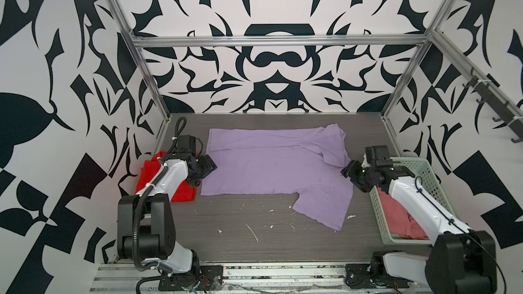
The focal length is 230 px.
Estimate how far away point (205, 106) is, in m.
1.251
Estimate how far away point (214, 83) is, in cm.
113.9
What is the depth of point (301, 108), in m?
1.270
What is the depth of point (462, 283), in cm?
41.6
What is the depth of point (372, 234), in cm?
84.7
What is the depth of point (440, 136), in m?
0.889
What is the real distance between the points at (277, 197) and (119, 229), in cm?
59.5
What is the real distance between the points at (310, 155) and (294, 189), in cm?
19.2
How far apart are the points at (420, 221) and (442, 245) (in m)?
0.087
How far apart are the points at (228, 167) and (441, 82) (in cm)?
92.8
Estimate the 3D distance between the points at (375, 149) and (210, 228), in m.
0.640
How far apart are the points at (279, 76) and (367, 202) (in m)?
0.675
